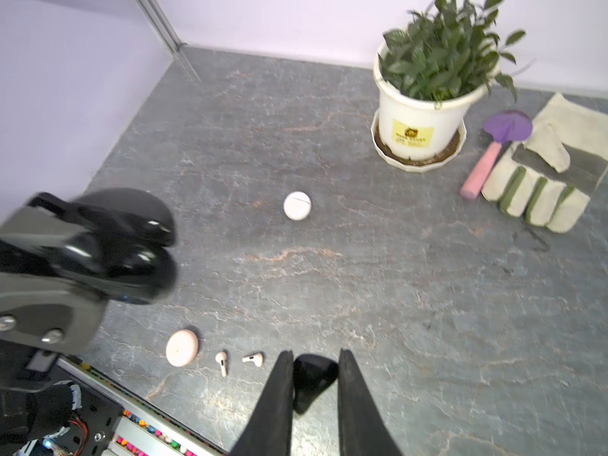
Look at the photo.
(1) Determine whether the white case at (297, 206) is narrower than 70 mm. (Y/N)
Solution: Y
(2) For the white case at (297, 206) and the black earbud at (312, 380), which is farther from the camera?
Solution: white case
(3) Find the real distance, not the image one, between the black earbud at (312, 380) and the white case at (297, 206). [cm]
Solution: 37.6
